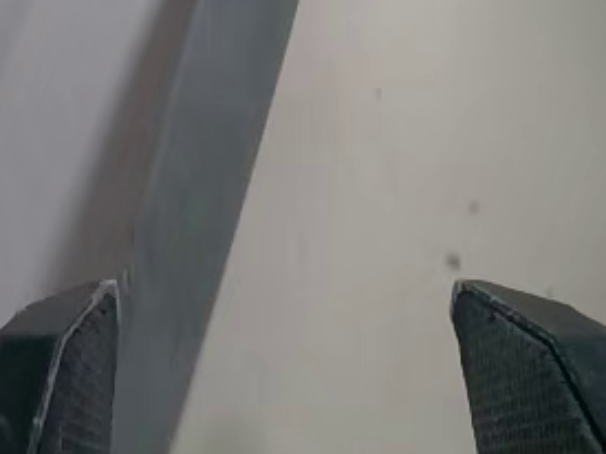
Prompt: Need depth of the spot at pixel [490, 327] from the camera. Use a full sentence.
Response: The spot at pixel [490, 327] lies at roughly 9.9cm from the camera.

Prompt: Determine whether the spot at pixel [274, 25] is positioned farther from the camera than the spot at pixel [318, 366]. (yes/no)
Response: yes

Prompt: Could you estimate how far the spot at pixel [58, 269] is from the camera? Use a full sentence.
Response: The camera depth at the spot at pixel [58, 269] is 15.2cm.

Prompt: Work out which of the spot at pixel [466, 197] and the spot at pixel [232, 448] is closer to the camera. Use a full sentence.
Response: Between the spot at pixel [466, 197] and the spot at pixel [232, 448], the one that comes first in depth is the spot at pixel [232, 448].

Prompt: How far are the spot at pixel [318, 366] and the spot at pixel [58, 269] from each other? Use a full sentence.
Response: The actual distance between the spot at pixel [318, 366] and the spot at pixel [58, 269] is close to 4.9cm.

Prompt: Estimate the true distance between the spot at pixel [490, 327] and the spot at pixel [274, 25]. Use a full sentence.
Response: The spot at pixel [490, 327] and the spot at pixel [274, 25] are 9.4cm apart.

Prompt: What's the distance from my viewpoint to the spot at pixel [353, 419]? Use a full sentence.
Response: Relative to the camera, the spot at pixel [353, 419] sits at a depth of 13.7cm.

